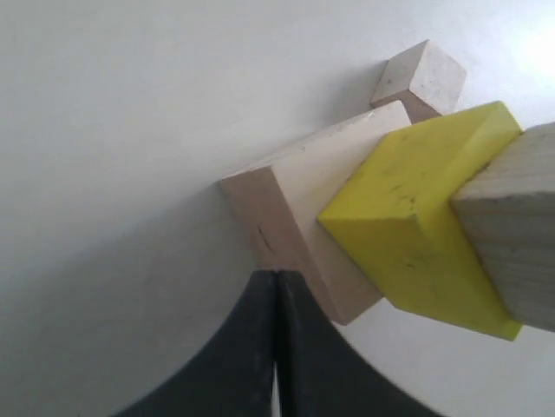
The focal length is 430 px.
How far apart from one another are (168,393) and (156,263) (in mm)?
179

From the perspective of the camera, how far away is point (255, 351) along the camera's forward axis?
0.08 metres

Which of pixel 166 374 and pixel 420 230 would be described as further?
pixel 166 374

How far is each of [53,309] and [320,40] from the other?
0.22 metres

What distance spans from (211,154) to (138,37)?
75 millimetres

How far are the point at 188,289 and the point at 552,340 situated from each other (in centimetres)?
31.2

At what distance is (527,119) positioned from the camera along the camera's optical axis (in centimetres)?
36.5

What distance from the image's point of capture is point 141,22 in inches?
9.47

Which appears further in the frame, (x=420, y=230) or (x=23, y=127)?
(x=23, y=127)

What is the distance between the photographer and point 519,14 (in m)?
0.37

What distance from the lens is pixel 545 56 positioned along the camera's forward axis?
379mm

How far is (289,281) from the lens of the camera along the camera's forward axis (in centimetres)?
10.8

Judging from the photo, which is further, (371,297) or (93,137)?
(93,137)

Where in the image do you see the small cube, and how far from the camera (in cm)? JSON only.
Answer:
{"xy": [420, 77], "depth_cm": 26.9}

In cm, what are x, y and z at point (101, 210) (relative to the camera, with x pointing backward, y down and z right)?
(-22.6, 1.1, -9.1)

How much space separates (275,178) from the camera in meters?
0.18

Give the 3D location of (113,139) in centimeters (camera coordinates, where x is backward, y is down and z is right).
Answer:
(-23.0, -2.7, -8.7)

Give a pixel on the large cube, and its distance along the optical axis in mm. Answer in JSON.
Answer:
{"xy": [295, 208], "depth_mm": 183}

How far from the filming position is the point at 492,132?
5.87 inches
